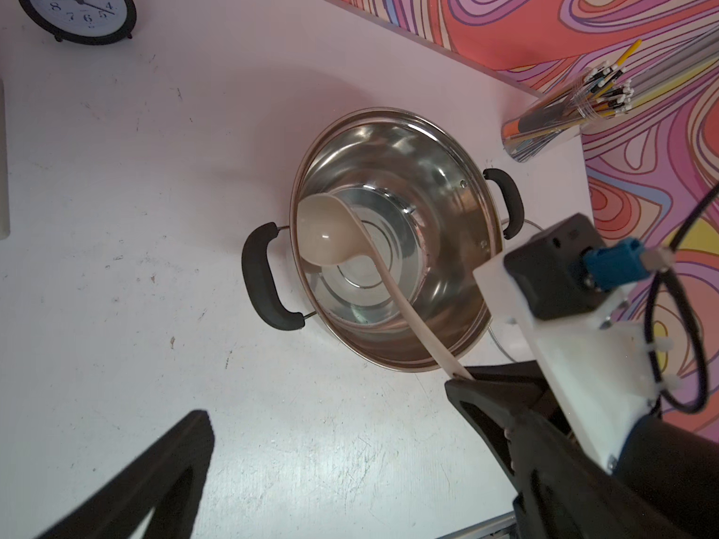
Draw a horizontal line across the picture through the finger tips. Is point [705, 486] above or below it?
Below.

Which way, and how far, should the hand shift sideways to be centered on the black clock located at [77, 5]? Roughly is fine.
0.27 m left.

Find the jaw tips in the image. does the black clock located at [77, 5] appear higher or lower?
Higher.

